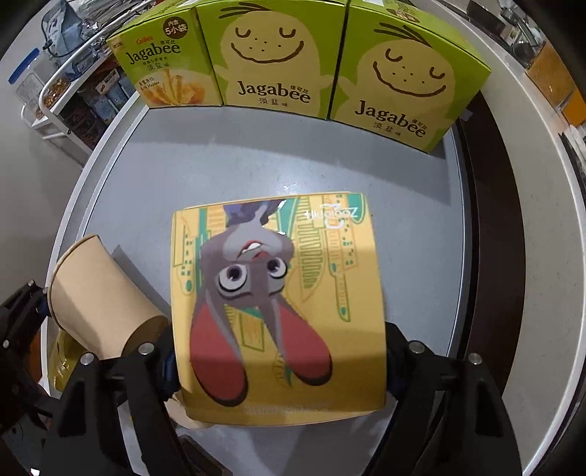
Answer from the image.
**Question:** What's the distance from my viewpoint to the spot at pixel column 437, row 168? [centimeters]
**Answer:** roughly 16.4 centimeters

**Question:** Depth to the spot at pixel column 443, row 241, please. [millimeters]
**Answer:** roughly 149 millimeters

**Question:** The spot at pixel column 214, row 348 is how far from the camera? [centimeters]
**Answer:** roughly 6.8 centimeters

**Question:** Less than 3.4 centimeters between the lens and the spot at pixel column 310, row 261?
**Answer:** no

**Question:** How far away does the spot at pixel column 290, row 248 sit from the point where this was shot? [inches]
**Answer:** roughly 2.9 inches

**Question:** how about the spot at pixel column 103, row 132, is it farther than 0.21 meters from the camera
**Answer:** yes

